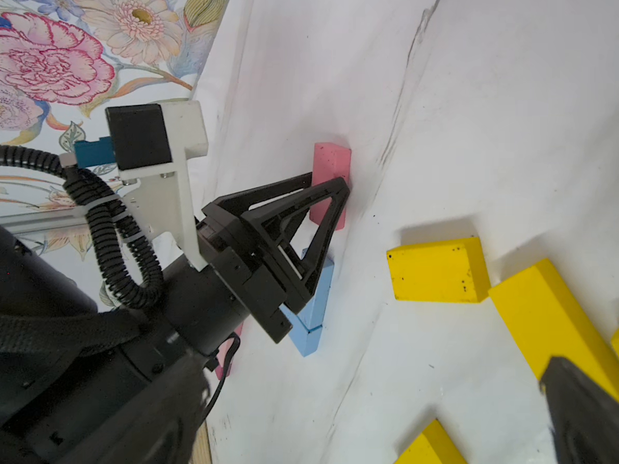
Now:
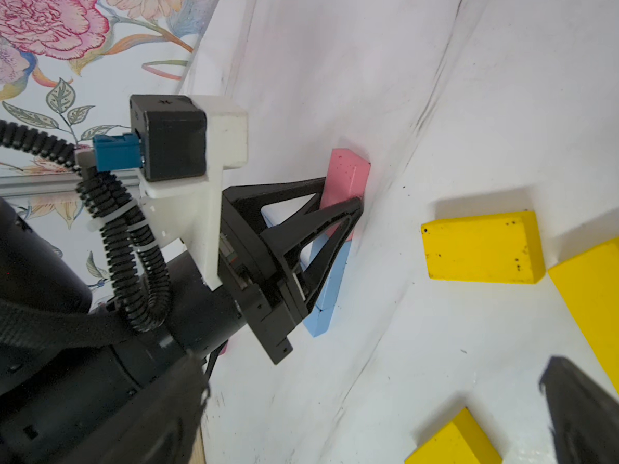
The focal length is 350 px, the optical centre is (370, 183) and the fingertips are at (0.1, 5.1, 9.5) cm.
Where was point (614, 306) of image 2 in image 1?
[539, 322]
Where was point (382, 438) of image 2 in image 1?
[368, 452]
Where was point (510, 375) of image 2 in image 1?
[469, 387]
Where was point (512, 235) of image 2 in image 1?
[458, 259]
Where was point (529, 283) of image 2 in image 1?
[474, 302]
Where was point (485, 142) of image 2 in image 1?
[436, 175]
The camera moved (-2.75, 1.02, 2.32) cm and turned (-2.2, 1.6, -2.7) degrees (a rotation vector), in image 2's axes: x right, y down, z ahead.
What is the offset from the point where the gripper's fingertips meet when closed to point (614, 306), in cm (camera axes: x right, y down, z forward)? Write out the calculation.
Same point in image 1: (539, 322)
Lens distortion: small
Corrected for the turn = (539, 322) rotated by (2.2, -1.6, 2.7) degrees = (519, 312)
Parallax in x = 519 - 614 = -95 px
Pixels from centre = 519 - 370 = 149 px
Depth = (focal length * move right - pixels from centre * move ahead) / parallax = (350 * (-2.75) - 149 * 2.32) / (-95) = (-962.5 - 345.68) / (-95) = -1308.18 / (-95) = 13.8 cm
Right of the camera ≈ 9.7 cm
Down from the camera ≈ 4.6 cm
From the fingertips = (right, down, depth) - fingertips = (9.7, 4.6, 13.8) - (0.1, 5.1, 9.5) = (9.6, -0.5, 4.3) cm
Between the fingers? no
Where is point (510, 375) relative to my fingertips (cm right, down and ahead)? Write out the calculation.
Same point in image 1: (469, 387)
Lens distortion: small
Corrected for the turn = (469, 387) rotated by (2.2, -1.6, 2.7) degrees = (447, 372)
Parallax in x = 447 - 510 = -63 px
Pixels from centre = 447 - 370 = 77 px
Depth = (focal length * move right - pixels from centre * move ahead) / parallax = (350 * (-2.75) - 77 * 2.32) / (-63) = (-962.5 - 178.64) / (-63) = -1141.14 / (-63) = 18.1 cm
Right of the camera ≈ 7.3 cm
Down from the camera ≈ 9.3 cm
From the fingertips = (right, down, depth) - fingertips = (7.3, 9.3, 18.1) - (0.1, 5.1, 9.5) = (7.2, 4.2, 8.6) cm
Between the fingers? no
